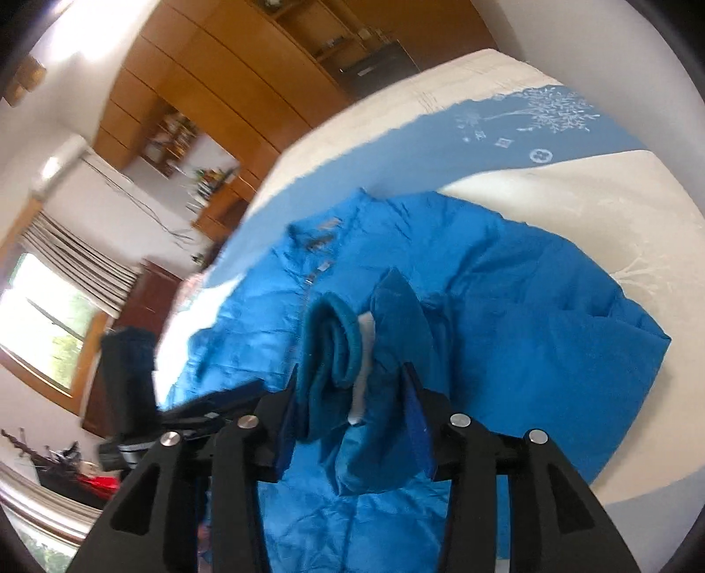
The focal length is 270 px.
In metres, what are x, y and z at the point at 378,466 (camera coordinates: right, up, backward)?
(0.013, -0.081, -0.113)

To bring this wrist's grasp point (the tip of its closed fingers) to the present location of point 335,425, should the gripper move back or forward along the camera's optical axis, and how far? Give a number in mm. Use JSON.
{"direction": "back", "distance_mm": 21}

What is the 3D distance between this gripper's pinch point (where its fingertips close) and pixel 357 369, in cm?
2.7

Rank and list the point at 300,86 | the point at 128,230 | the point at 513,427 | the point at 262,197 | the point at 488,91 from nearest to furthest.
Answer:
the point at 513,427 < the point at 488,91 < the point at 262,197 < the point at 300,86 < the point at 128,230

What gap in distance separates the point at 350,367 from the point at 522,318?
12.1 centimetres

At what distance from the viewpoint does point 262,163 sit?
206.3 centimetres

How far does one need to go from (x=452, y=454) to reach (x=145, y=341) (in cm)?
21.9

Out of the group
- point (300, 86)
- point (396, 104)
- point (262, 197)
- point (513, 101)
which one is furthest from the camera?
point (300, 86)

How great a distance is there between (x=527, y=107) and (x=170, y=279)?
2.940m

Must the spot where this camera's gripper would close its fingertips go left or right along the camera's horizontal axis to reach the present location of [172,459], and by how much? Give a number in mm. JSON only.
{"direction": "left", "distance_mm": 52}

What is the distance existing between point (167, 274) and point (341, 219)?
2.671 meters

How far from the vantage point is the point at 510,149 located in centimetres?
27.1

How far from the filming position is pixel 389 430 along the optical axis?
4.51 inches

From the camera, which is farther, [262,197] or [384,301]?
[262,197]

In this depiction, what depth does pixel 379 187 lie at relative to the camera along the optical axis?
0.396 metres

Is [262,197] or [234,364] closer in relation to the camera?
[234,364]

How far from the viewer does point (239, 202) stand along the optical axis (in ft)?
8.083

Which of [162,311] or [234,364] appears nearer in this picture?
[234,364]

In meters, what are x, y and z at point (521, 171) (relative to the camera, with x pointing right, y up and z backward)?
(0.195, 0.148, -0.243)

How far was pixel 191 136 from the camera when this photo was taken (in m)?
2.132

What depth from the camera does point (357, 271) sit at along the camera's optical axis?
30.5 centimetres

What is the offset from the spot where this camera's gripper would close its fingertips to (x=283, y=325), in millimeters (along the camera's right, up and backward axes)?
(-90, 3, -213)

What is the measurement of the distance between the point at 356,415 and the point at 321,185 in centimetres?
52.2

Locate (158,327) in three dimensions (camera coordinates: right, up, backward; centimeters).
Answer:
(-185.9, -27.0, -209.8)

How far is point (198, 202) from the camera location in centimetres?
255.8

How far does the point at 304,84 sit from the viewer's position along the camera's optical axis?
144.1 centimetres

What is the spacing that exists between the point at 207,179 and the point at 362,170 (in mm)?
3158
